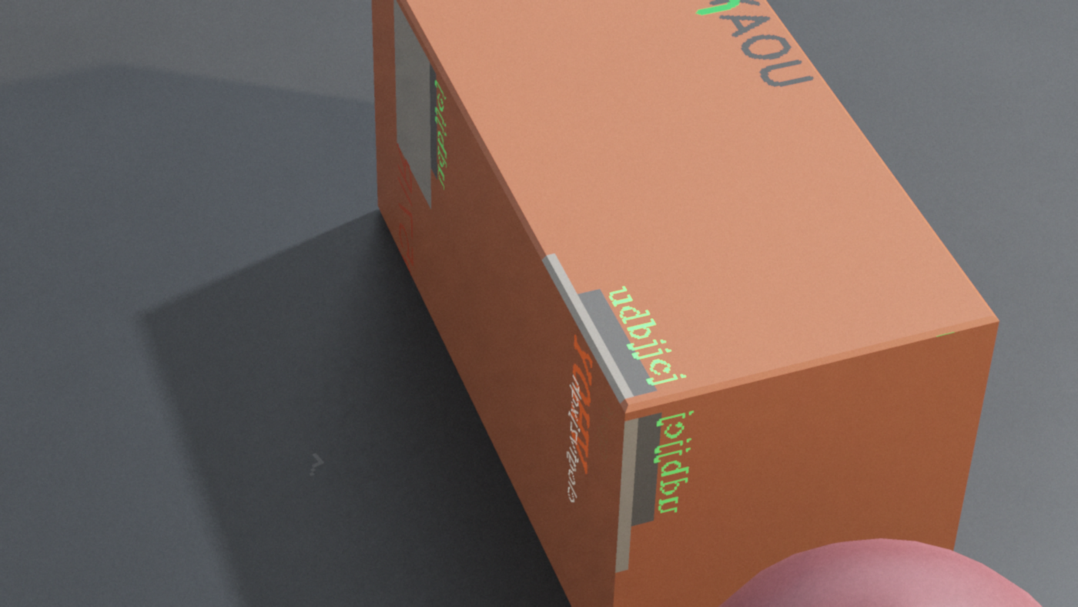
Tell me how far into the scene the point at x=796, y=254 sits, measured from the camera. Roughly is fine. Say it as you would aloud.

Forty centimetres.

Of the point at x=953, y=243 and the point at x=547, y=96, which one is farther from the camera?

The point at x=953, y=243.

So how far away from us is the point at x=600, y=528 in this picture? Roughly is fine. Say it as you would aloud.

Forty centimetres.

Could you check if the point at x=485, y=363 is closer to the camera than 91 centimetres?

Yep.

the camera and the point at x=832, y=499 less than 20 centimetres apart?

Nope.

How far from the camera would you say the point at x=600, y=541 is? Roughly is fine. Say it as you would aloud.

Forty centimetres.

